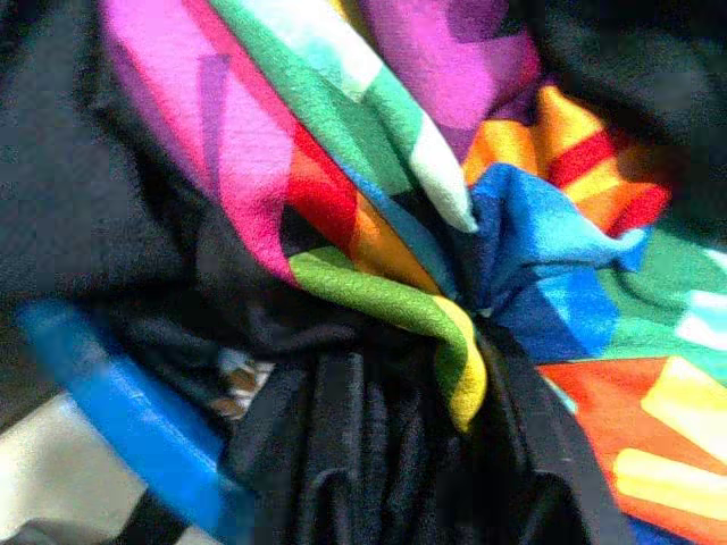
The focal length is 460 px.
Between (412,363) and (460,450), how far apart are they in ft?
0.058

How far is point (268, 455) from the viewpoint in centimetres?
8.3

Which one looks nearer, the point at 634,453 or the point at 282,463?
the point at 282,463

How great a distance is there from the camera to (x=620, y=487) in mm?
88

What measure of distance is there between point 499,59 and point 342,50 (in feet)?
0.100

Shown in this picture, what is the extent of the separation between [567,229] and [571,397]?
0.126 feet

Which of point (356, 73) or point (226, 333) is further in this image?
point (226, 333)

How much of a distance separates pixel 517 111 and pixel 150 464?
10.0cm

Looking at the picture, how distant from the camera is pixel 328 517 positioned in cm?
6.5

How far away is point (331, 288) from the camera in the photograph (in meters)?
0.076

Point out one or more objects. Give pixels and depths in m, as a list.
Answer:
- multicoloured garment [340, 193]: 0.076 m

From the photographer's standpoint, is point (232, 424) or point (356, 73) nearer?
point (356, 73)

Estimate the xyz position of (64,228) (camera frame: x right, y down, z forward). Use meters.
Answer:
(-0.046, -0.007, 0.072)

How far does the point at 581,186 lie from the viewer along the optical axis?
96 mm

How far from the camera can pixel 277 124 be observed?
0.067 m

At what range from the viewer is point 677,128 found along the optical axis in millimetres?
79

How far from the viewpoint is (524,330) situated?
0.334ft

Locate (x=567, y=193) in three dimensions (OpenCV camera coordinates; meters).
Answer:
(0.043, -0.016, 0.095)
